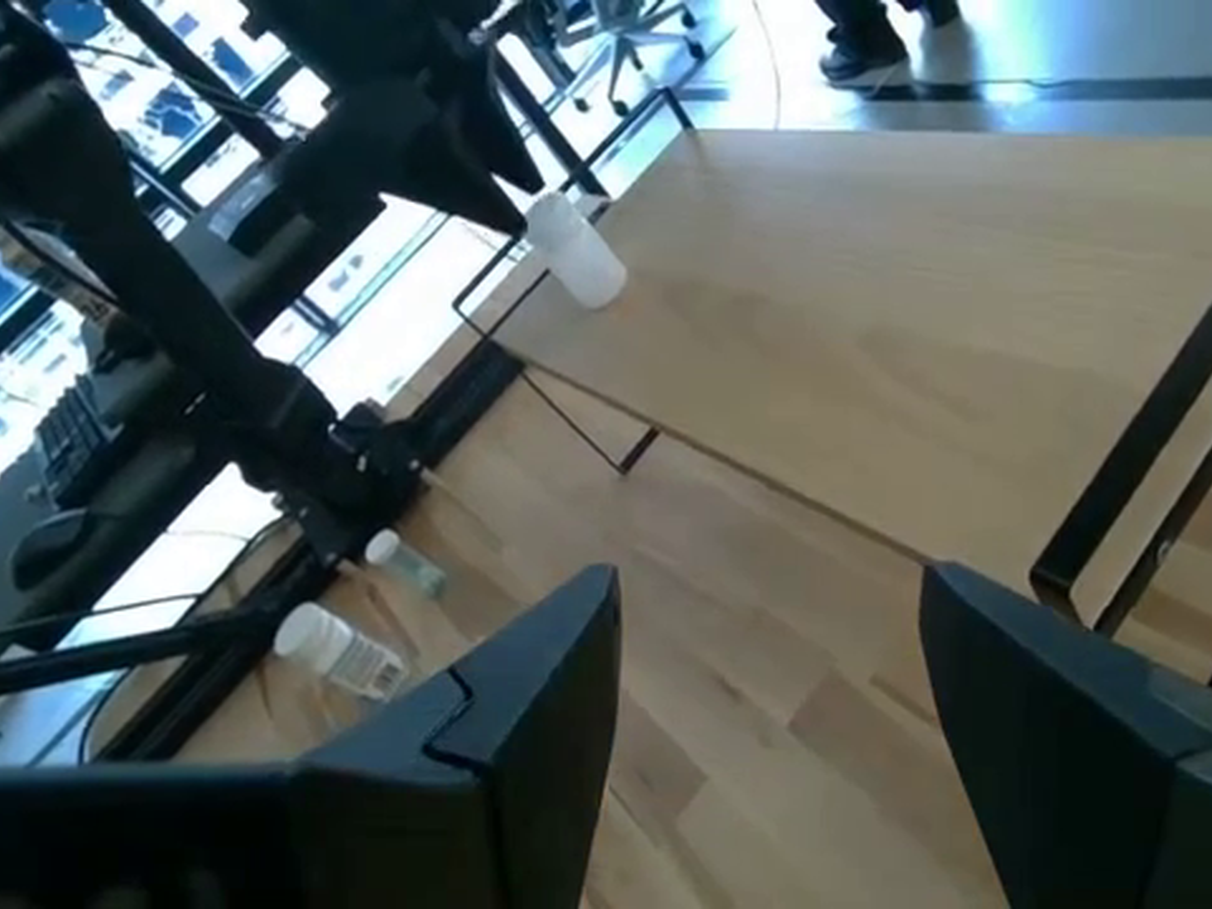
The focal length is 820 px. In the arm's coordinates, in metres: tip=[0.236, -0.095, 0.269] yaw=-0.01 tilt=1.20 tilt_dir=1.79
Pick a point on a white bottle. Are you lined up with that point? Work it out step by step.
White bottle: pixel (584, 266)
Spot straight below the gripper: (1052, 881)
Offset right in the image ≈ -0.147 m
Offset up in the image ≈ 0.325 m
Image right, in the arm's axes = (cos(yaw), sin(yaw)) = (cos(-0.01), sin(-0.01)) = (1.000, -0.010)
Image up, in the arm's axes = (-sin(yaw), cos(yaw)) = (0.010, 1.000)
Move = offset right · image right + offset up · image up = -0.147 · (1.000, -0.010) + 0.325 · (0.010, 1.000) = (-0.144, 0.326) m
New position = tip + move = (0.236, -0.095) + (-0.144, 0.326) = (0.092, 0.231) m
Length of the move = √((-0.144)² + 0.326²) = 0.356 m
Lined up (within 0.02 m)? 0.356 ≥ 0.02, so no
